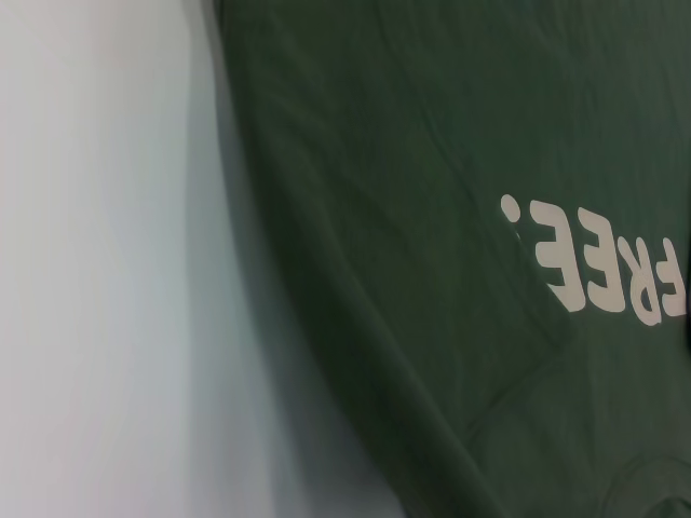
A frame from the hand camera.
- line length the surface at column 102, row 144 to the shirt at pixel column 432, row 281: 12.4 centimetres.
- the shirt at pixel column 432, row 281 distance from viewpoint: 24.4 centimetres.
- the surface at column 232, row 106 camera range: 21.3 centimetres.
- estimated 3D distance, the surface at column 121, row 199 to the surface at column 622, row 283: 25.9 centimetres.
